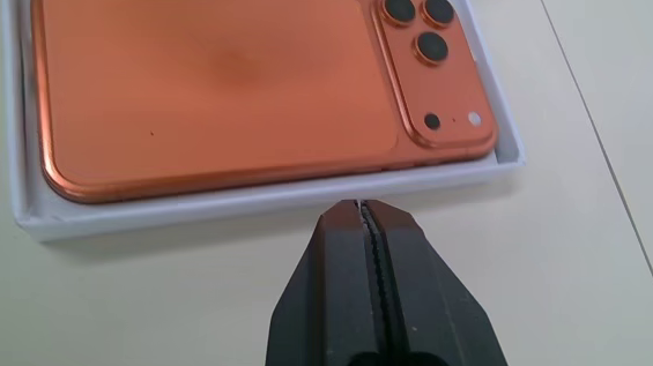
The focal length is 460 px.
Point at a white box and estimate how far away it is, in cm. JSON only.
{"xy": [42, 213], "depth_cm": 13.7}
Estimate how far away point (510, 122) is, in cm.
20.9
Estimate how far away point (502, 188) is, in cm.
20.5
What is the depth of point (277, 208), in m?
0.17
